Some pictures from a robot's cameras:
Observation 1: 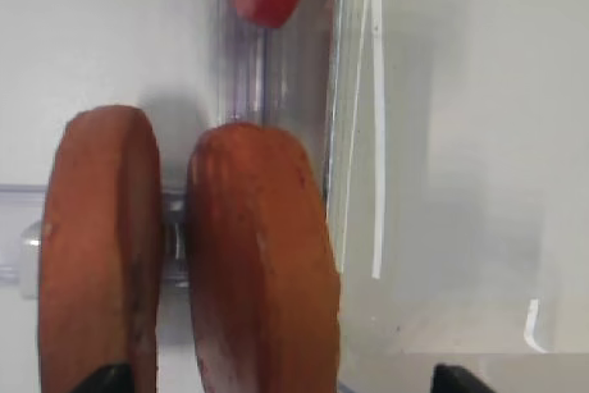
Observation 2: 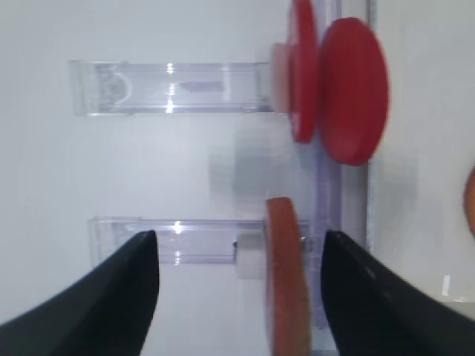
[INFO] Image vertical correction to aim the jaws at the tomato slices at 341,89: up
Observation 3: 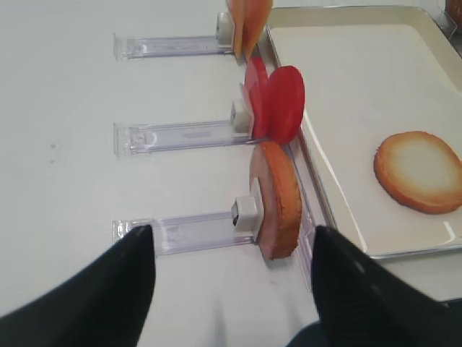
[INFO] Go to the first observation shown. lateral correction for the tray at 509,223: right
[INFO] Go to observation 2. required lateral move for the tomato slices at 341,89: right
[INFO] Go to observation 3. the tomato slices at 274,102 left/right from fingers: 4.4 centimetres right
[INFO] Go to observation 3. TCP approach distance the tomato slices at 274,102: 24.4 centimetres
